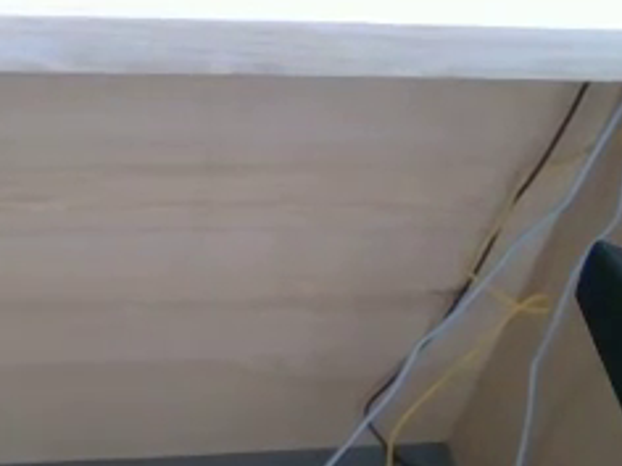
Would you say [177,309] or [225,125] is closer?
[225,125]

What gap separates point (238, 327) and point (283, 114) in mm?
311

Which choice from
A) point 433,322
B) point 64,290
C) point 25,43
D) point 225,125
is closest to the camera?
point 25,43

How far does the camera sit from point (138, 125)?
0.832 meters

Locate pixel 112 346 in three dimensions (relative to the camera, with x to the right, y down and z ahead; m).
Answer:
(-0.245, 0.139, 1.040)

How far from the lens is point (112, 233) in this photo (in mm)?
916

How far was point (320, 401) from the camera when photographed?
1.202 m

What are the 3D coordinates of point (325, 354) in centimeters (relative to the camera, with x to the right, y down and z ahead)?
(1.4, 15.8, 113.4)

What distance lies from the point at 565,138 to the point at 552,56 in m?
0.682

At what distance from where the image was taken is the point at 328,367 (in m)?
1.153

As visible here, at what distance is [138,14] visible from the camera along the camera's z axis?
0.253 meters

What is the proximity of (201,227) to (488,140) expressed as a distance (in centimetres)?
30.9

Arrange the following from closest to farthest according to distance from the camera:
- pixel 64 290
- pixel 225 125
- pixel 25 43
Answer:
pixel 25 43 → pixel 225 125 → pixel 64 290

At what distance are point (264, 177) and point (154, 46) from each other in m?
0.652

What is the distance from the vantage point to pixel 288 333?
109.0cm

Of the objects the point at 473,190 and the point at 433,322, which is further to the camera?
the point at 433,322

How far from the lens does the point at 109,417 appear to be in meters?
1.137

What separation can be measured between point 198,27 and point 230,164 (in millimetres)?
634

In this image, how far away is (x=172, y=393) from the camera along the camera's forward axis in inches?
44.34

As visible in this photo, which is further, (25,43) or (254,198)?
(254,198)

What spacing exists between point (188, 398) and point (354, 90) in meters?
0.494

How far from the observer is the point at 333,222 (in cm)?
97.6

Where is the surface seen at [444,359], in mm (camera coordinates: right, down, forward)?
(169, 169, 1177)
